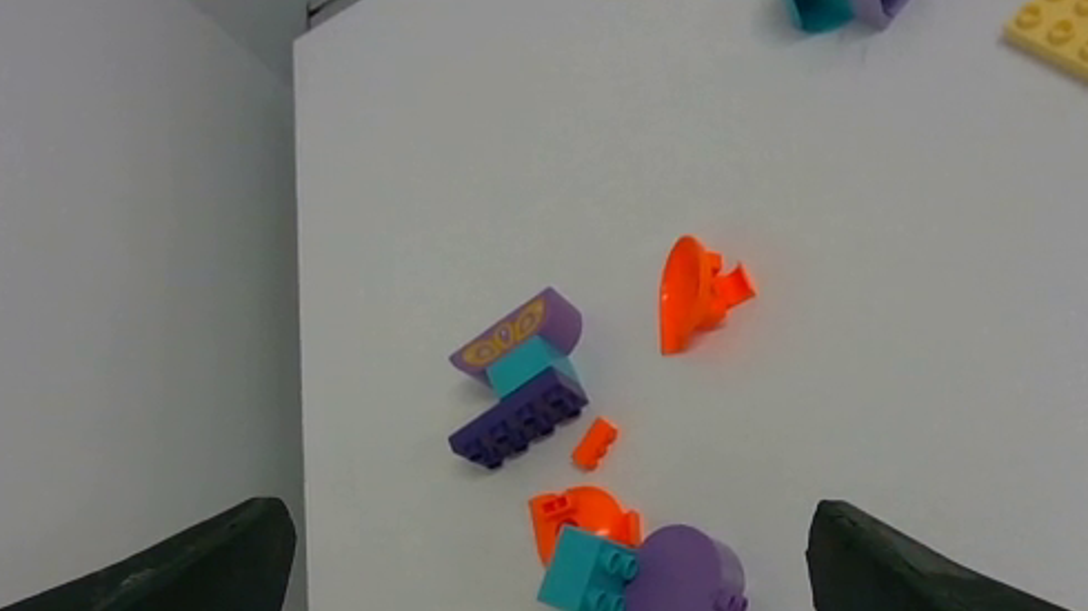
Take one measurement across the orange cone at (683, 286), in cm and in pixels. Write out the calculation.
Actual size ≈ 3.8 cm
Opposite edges: (666, 265), (716, 325)
Size in pixels = √((716 - 666)² + (325 - 265)²) = 78 px
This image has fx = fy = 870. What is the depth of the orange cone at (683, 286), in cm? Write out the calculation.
Depth = focal length · actual size / size in pixels = 870 · 3.8 / 78 = 42.4 cm
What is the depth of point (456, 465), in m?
0.458
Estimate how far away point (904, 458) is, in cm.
35.1
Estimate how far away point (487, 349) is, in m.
0.427
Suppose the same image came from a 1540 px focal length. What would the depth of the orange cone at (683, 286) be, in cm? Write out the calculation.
Depth = focal length · actual size / size in pixels = 1540 · 3.8 / 78 = 75.0 cm
